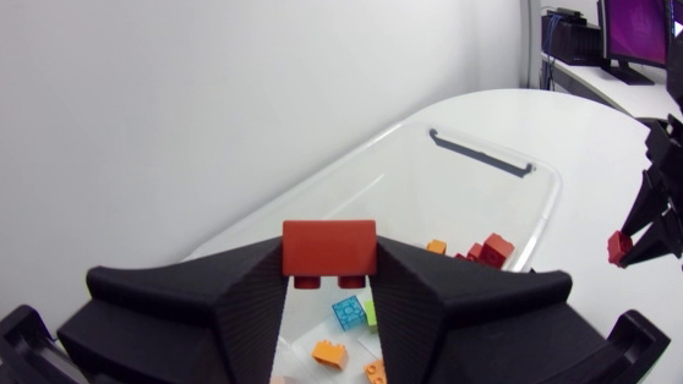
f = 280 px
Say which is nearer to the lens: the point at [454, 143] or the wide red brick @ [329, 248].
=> The wide red brick @ [329, 248]
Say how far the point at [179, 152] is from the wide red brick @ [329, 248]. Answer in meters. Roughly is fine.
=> 0.39 meters
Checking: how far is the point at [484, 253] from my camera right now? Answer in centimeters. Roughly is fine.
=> 26 centimeters
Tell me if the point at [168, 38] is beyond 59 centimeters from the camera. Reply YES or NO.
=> NO
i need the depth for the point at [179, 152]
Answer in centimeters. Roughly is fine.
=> 38 centimeters
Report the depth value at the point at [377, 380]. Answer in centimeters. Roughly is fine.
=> 23 centimeters
